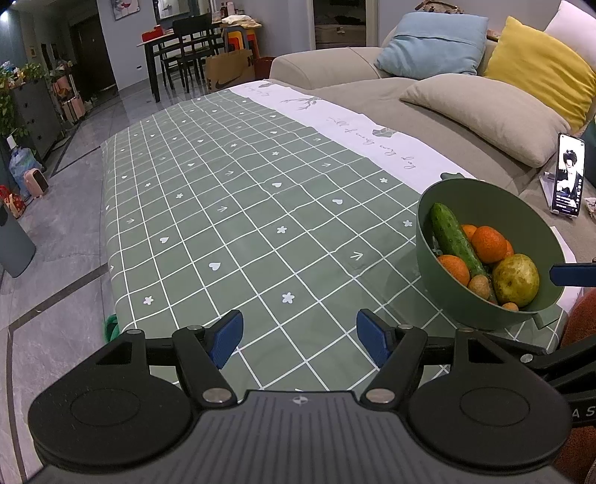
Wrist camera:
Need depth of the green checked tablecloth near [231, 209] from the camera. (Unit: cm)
40.8 centimetres
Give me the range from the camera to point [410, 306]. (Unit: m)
0.282 metres
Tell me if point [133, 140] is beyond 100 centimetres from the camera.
nope
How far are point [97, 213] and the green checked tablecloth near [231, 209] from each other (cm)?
123.8 centimetres
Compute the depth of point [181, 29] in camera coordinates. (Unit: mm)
1982 millimetres
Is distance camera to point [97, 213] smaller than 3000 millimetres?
yep
